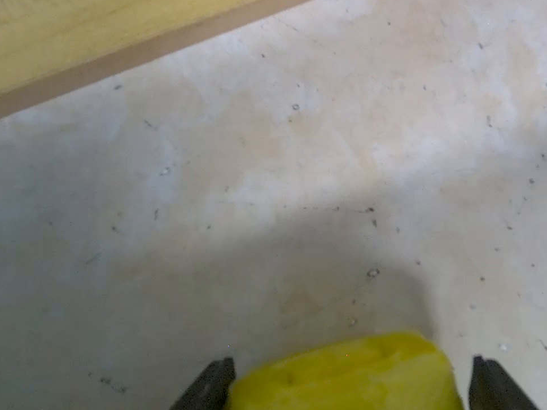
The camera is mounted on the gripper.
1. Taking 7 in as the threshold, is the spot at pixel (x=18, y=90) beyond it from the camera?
No.
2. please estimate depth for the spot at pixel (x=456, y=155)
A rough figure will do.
Looks like 0.12 m.
